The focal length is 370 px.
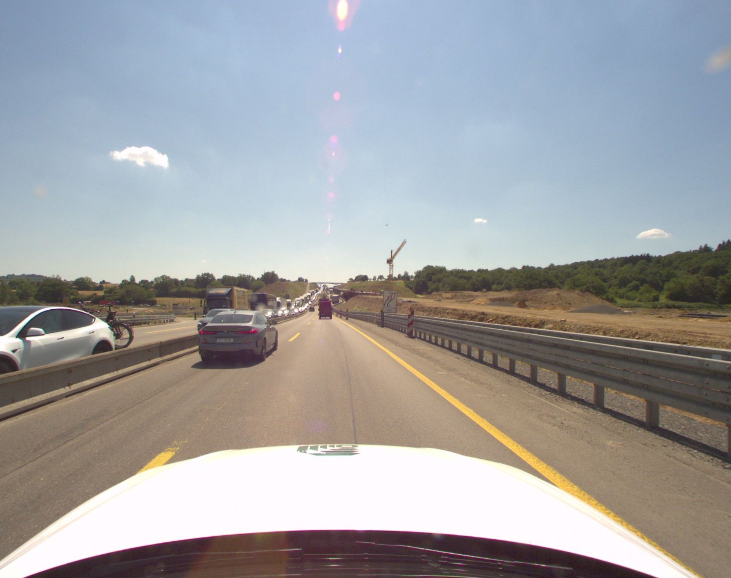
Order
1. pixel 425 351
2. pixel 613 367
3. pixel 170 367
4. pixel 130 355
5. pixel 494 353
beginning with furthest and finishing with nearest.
1. pixel 425 351
2. pixel 494 353
3. pixel 170 367
4. pixel 130 355
5. pixel 613 367

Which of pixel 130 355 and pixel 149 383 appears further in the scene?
pixel 130 355

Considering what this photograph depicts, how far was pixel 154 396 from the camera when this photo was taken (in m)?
5.93

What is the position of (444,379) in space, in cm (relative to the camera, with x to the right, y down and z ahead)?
(160, 185, 789)

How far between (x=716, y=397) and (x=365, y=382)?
4829 mm

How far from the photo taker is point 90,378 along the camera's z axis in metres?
6.52

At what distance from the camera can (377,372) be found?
28.2 ft

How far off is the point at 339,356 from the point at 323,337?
7505mm

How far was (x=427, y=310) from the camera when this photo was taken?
4758cm

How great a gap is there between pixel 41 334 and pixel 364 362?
23.2ft

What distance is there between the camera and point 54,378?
5582 mm

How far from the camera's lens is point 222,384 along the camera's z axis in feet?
22.7

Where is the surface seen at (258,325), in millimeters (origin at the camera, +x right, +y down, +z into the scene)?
(-2954, 991, 9945)

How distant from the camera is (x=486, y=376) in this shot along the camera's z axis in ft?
27.9

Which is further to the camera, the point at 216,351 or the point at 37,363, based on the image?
the point at 216,351

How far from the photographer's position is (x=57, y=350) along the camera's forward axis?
675 cm

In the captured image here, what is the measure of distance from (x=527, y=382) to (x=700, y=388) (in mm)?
3687

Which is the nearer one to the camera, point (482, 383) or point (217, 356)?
point (482, 383)

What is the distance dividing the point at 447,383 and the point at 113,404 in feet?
19.4

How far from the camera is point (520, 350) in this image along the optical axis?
8.58m

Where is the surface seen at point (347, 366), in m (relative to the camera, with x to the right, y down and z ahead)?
(-0.47, 1.92, 9.36)

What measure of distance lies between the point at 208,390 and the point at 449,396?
421 cm

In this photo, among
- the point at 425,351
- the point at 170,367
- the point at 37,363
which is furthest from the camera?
the point at 425,351
